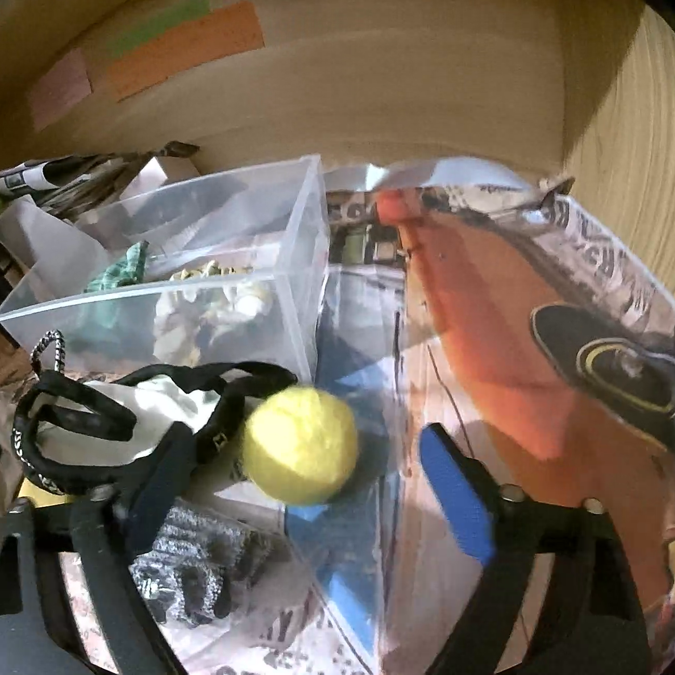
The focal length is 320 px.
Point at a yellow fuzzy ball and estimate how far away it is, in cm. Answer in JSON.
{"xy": [301, 436], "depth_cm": 11.1}
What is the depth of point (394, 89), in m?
0.235
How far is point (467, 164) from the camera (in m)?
0.273
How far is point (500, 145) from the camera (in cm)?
24.7
